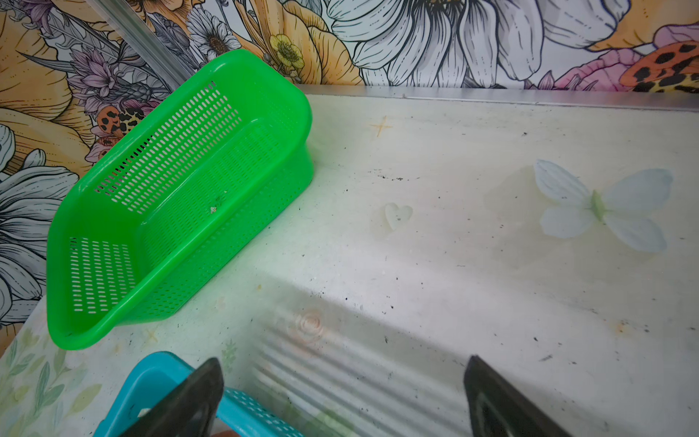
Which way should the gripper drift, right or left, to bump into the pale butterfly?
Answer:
right
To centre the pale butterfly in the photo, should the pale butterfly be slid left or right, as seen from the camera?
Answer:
left
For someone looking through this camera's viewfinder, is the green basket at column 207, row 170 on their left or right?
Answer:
left
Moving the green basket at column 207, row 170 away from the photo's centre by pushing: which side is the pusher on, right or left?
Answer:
right
